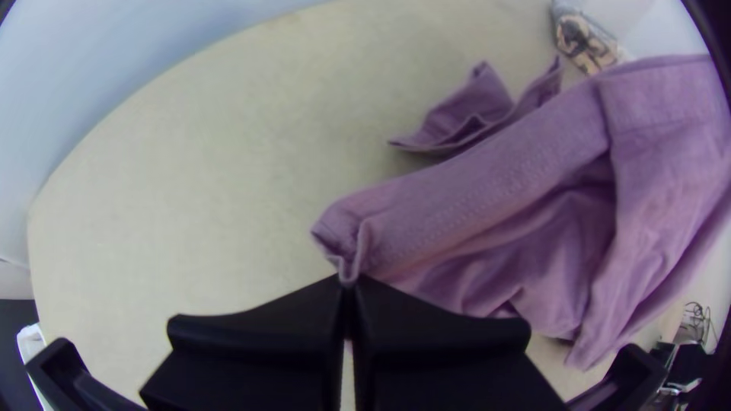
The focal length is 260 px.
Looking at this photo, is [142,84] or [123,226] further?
[142,84]

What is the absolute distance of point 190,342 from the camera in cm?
3.6

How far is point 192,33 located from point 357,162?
25.9cm

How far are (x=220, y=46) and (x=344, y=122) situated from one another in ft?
0.60

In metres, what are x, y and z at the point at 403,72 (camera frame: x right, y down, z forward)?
(0.052, -0.126, 0.212)

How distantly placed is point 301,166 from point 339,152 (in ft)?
0.10

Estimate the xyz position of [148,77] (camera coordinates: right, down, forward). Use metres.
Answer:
(-0.253, -0.171, 0.231)

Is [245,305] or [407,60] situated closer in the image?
[245,305]

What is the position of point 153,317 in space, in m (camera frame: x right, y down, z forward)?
(-0.176, 0.097, 0.176)

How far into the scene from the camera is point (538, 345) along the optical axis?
6.36 inches

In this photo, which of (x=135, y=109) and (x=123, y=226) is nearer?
(x=123, y=226)

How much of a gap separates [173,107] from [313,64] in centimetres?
15.2

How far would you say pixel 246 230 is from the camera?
0.19 m

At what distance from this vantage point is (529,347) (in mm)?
162

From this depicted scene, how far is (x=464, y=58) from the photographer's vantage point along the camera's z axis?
0.22m

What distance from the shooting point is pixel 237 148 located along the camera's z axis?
201 millimetres

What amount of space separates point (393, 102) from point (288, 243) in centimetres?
14.2

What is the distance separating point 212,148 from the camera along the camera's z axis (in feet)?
0.66

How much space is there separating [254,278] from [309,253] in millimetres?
46

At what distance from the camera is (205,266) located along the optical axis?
18.4 cm

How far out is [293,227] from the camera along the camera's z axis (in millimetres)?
188
